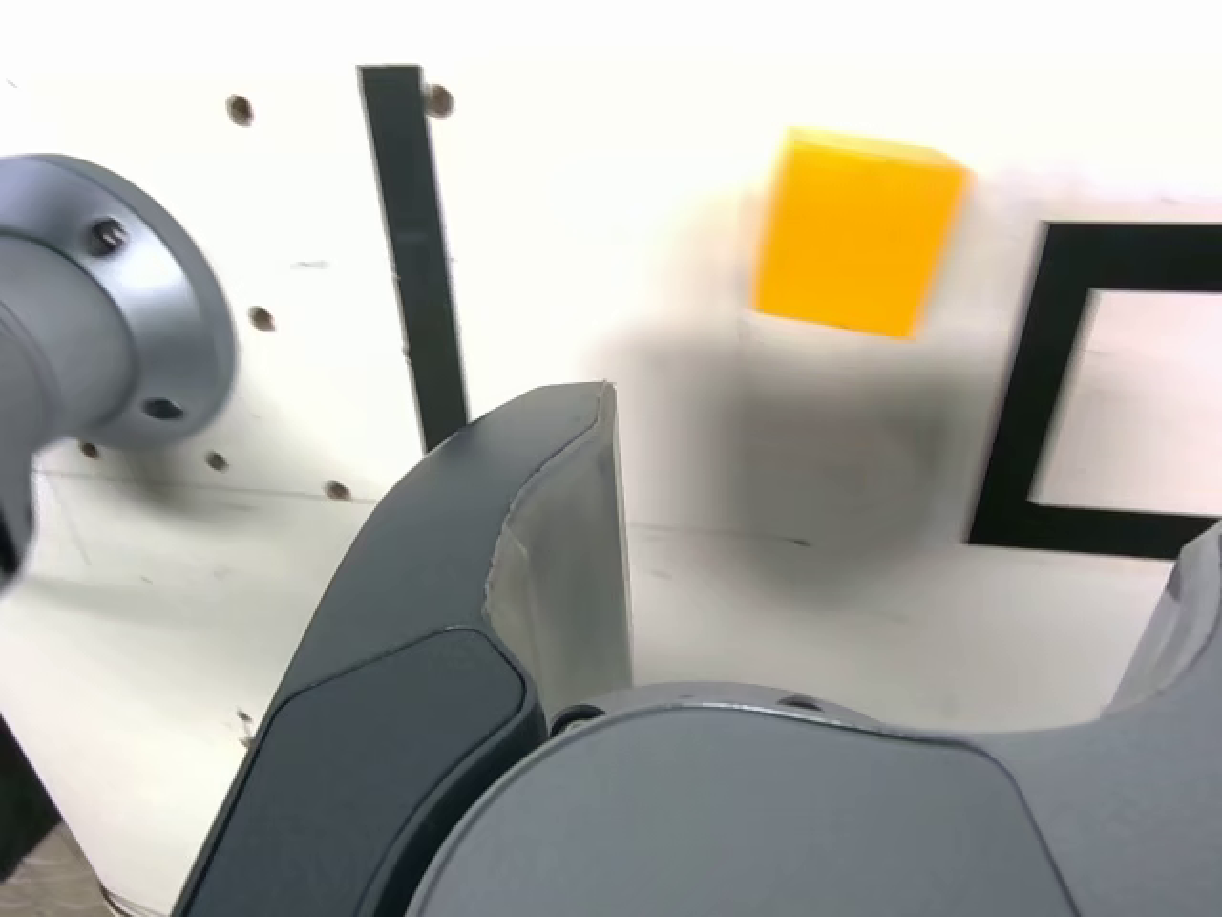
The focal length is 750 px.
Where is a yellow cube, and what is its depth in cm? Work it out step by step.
Pixel: (858, 230)
Endpoints: (767, 215), (943, 251)
Size in pixels = sqrt((943 - 767)^2 + (251 - 215)^2) = 180 px
Real size ≈ 4.1 cm
Depth = focal length * real size / size in pixels = 750 * 4.1 / 180 = 17.1 cm
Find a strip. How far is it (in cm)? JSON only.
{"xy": [417, 268], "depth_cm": 23.9}
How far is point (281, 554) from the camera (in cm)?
31.3
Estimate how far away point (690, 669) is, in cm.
30.2
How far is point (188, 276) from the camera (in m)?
0.245
